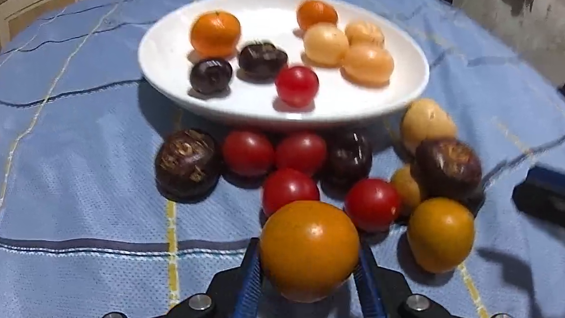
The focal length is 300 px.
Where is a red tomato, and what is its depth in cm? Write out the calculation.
Location: (372, 203)
Edges: (351, 189), (394, 220)
Size in pixels = sqrt((394 - 351)^2 + (220 - 189)^2) = 53 px
True size: about 2.7 cm
Depth = focal length * true size / size in pixels = 300 * 2.7 / 53 = 15.3 cm
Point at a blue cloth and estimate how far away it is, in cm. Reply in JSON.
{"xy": [59, 238], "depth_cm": 12.6}
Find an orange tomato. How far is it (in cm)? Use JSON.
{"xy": [214, 35], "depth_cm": 21.9}
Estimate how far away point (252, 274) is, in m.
0.097
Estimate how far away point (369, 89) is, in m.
0.240
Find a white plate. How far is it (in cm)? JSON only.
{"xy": [264, 14], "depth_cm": 31.4}
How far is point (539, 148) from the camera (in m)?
0.238
